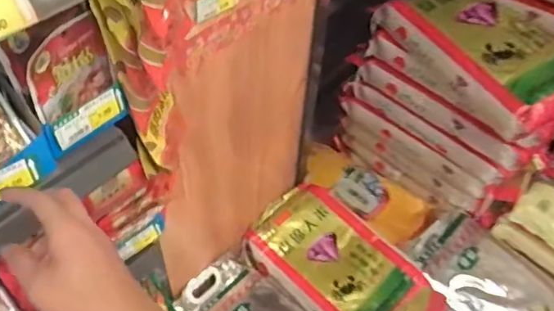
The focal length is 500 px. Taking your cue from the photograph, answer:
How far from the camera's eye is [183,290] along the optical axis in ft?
3.688

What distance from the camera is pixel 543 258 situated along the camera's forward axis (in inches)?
51.96

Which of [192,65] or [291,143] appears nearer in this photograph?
[192,65]

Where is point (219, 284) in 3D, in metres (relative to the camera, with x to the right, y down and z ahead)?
(-0.139, 0.310, 1.182)

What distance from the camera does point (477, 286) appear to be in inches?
49.40

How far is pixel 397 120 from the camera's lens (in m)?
1.449

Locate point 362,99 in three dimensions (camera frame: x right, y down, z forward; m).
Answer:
(0.249, -0.163, 1.486)

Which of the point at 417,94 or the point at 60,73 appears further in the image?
the point at 417,94

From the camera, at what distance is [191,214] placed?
1.022m

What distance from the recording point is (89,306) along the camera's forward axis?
0.341 metres

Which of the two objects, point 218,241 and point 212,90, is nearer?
point 212,90

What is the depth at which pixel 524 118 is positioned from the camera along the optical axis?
1.079 metres

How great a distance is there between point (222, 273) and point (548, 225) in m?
0.830

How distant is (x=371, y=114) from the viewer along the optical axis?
1.506m

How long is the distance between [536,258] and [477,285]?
196mm

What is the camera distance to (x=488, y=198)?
135.1cm

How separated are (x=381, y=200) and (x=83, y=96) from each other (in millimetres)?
1120

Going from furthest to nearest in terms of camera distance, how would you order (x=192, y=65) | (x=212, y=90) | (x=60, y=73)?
(x=212, y=90)
(x=192, y=65)
(x=60, y=73)

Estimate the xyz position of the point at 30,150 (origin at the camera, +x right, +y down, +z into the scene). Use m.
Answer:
(-0.248, -0.005, 0.484)

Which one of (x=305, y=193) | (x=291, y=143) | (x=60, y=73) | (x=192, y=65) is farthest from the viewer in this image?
(x=305, y=193)

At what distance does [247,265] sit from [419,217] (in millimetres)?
512

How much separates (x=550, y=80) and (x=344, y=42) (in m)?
1.363

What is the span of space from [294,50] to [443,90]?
44.7 centimetres
